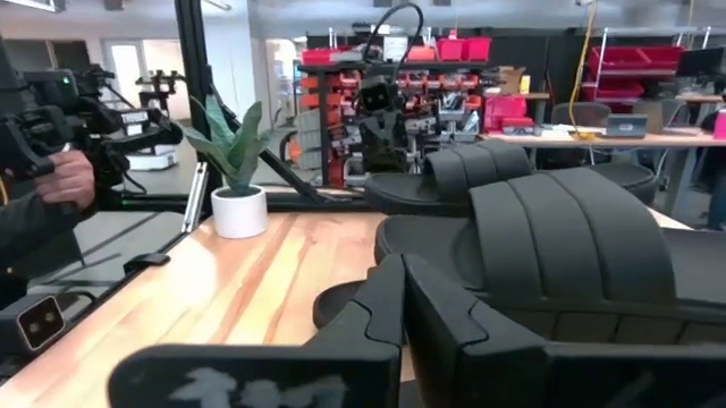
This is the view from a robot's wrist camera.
Does the surface at (x=85, y=31) lie farther from the camera than the surface at (x=518, y=149)?
Answer: Yes
Quick one: the surface at (x=149, y=18) nearer the lens than the surface at (x=7, y=364)?
Answer: No
Now determine: the surface at (x=228, y=158) or the surface at (x=558, y=52), which is farther from the camera?
Answer: The surface at (x=558, y=52)
Guess how far the surface at (x=608, y=42) is from the lens.
Answer: About 3.60 m
Tell me the distance between the surface at (x=85, y=31) and the surface at (x=518, y=149).
Answer: About 4.91 m
Straight-line distance, the surface at (x=7, y=364) to the surface at (x=149, y=18)?
Answer: About 4.37 m
Could you work out the distance between the surface at (x=558, y=52) and the surface at (x=228, y=158)?
Answer: About 3.87 m
